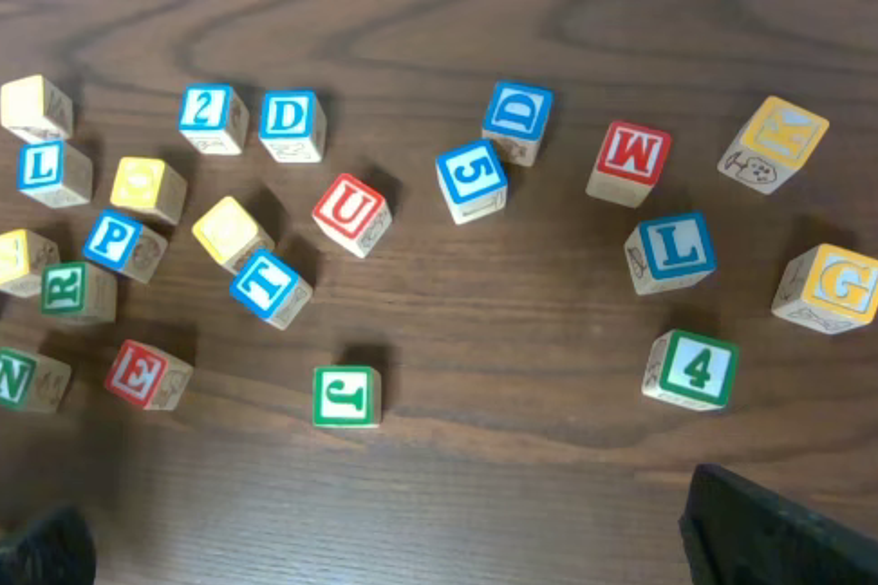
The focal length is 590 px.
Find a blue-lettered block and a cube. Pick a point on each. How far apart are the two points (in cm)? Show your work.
Blue-lettered block: at (669, 250), depth ≈ 28.1 cm
Cube: at (689, 378), depth ≈ 26.8 cm
Difference in the image plane ≈ 6.1 cm
Depth difference = 28.1 - 26.8 = 1.3 cm
Straight-line distance = sqrt(difference in the image plane^2 + depth difference^2) = sqrt(6.1^2 + 1.3^2) = 6.2 cm
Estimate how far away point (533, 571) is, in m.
0.292
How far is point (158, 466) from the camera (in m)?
0.338
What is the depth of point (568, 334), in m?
0.311
